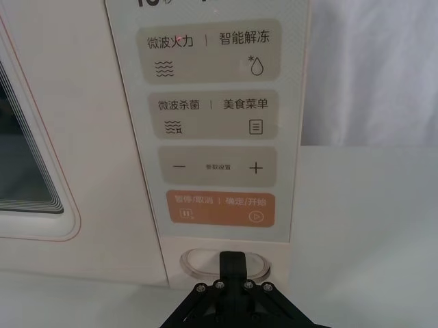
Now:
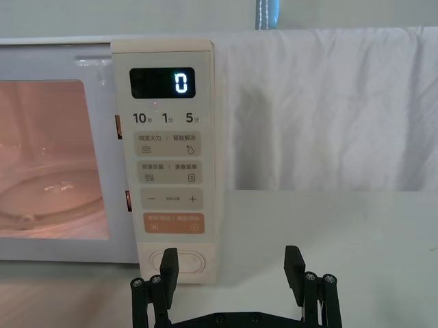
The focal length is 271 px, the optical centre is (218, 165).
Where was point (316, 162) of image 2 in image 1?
[400, 109]
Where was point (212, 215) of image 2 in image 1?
[290, 197]
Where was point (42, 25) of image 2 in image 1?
out of view
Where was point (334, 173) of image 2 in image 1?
[424, 123]
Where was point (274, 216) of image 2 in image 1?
[353, 184]
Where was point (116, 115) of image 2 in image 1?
out of view
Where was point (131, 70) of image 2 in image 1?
out of view
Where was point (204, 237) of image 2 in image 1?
[274, 232]
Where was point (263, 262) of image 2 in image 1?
[351, 257]
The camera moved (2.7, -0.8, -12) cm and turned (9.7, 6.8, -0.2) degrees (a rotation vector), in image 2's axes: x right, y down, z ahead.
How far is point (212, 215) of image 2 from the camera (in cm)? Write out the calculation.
Match in image 1: (290, 197)
Lens distortion: small
With the camera's turn undone = (290, 197) rotated by (-9.7, -6.8, 0.2) degrees = (258, 244)
Parallax in x = 258 − 212 = 46 px
Pixels from centre = 258 − 218 = 40 px
Depth = (focal length × move right − pixels from centre × move ahead) ÷ parallax = (271 × 2.7 − 40 × (-12)) ÷ 46 = (731.7 − (-480)) ÷ 46 = 1211.7 ÷ 46 = 26.3 cm
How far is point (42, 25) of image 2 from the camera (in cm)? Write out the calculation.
Match in image 1: out of view, so can't triangulate
Estimated depth ≈ 75.0 cm
